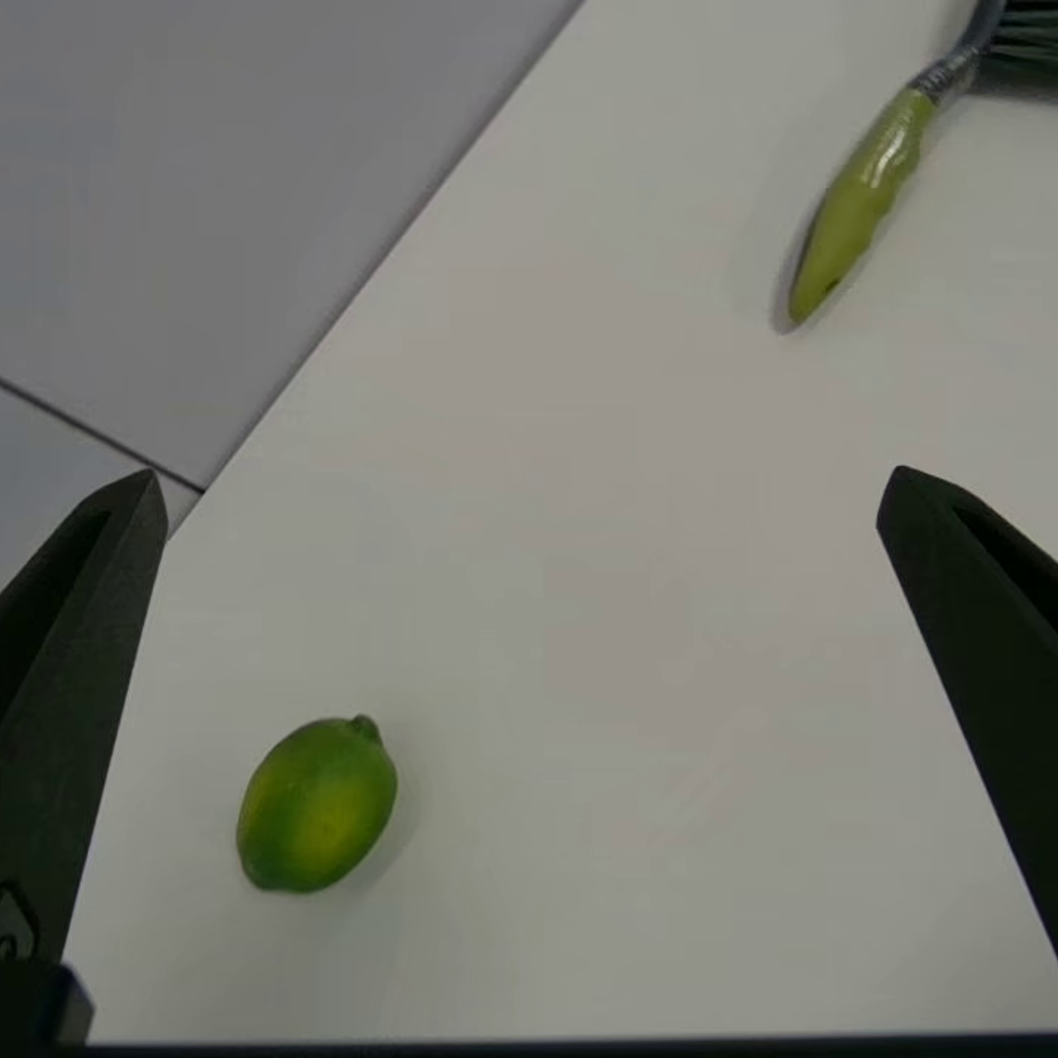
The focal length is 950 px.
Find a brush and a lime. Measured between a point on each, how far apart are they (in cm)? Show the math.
Brush: at (883, 177), depth ≈ 43.4 cm
Lime: at (318, 804), depth ≈ 41.6 cm
Difference in the image plane ≈ 38.3 cm
Depth difference = 43.4 - 41.6 = 1.8 cm
Total distance = sqrt(difference in the image plane^2 + depth difference^2) = sqrt(38.3^2 + 1.8^2) = 38.3 cm
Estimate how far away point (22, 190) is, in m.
0.384
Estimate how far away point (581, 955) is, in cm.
41.7
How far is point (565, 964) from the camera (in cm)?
41.9
